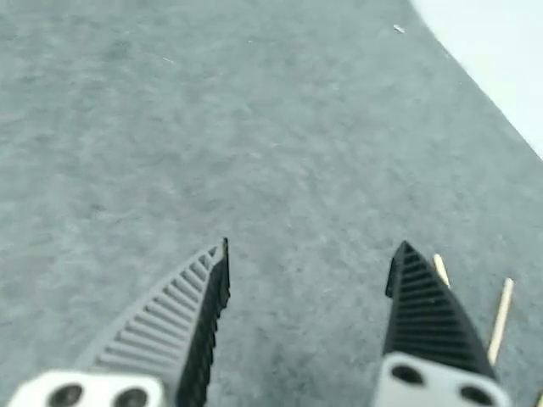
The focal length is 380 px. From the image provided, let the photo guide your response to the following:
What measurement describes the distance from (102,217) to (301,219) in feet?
0.44

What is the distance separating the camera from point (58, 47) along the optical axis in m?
0.30

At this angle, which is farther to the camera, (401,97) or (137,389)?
(401,97)

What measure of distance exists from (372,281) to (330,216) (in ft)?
0.18

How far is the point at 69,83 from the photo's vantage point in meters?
0.28

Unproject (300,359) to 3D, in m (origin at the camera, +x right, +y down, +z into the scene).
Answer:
(0.018, 0.095, 0.235)

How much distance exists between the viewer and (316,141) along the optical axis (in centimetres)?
32.3

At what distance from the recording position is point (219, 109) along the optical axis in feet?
1.01

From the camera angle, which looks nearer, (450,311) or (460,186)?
(450,311)

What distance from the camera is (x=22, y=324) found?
20.2 cm

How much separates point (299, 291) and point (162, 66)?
0.21 m

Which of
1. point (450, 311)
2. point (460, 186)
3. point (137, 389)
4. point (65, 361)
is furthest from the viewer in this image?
point (460, 186)

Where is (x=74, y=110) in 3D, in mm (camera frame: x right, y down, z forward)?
(-140, -67, 275)

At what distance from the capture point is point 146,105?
0.960 feet

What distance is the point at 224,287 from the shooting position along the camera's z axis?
122mm

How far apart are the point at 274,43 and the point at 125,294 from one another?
26.5cm

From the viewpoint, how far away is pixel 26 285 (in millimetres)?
212

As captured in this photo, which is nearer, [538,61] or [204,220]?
[204,220]

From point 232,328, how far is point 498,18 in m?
0.40

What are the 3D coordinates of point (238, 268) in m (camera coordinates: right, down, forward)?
(-0.021, 0.042, 0.251)

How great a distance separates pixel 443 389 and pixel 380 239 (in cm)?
23.1

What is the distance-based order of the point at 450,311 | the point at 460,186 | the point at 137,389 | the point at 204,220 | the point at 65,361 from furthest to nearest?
the point at 460,186
the point at 204,220
the point at 65,361
the point at 450,311
the point at 137,389

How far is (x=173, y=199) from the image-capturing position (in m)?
0.26
